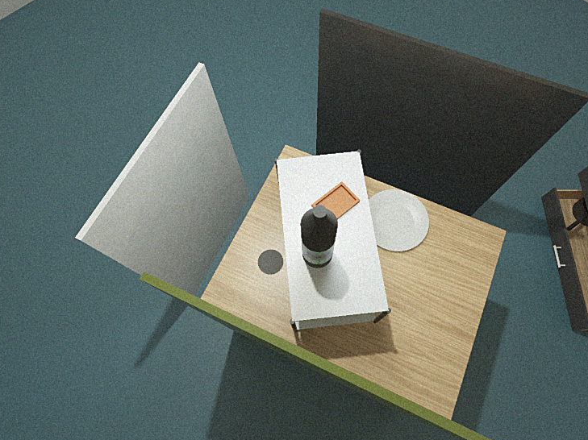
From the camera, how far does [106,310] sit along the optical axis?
2.076 meters

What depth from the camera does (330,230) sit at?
0.866 m

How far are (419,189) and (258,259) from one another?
3.512ft

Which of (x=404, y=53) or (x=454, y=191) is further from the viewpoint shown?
(x=454, y=191)

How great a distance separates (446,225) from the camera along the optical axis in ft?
4.514

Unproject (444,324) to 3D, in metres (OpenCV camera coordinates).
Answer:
(0.493, 0.342, 1.250)

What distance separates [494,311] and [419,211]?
38.90 inches

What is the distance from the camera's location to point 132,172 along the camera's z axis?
3.899 ft

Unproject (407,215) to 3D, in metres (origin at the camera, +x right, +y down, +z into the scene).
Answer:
(0.412, -0.016, 1.391)

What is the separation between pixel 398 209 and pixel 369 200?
108 mm

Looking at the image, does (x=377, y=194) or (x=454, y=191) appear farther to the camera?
(x=454, y=191)

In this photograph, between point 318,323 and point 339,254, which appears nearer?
point 339,254

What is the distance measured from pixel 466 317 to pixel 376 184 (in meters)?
0.554

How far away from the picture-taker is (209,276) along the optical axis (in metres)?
2.124

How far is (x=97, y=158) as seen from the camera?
7.972 ft

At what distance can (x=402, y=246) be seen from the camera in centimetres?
133.9

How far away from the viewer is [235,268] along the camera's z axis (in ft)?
4.422
